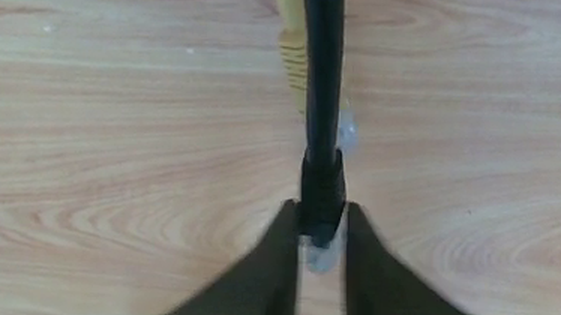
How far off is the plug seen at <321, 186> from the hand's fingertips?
2.2 cm
